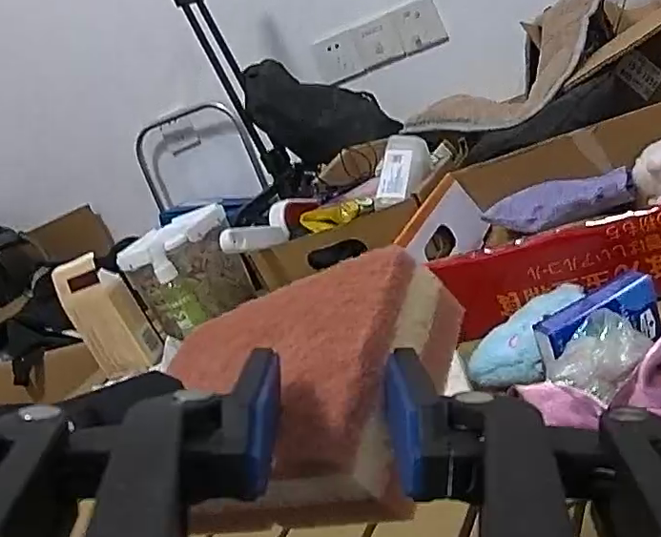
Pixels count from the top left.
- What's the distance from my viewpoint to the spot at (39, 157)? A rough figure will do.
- About 1.7 metres
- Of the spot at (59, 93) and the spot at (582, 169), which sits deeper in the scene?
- The spot at (59, 93)
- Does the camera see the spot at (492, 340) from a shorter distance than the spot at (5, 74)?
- Yes
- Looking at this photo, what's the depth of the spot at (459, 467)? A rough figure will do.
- About 0.1 metres
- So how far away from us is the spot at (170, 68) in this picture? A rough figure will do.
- About 1.4 metres
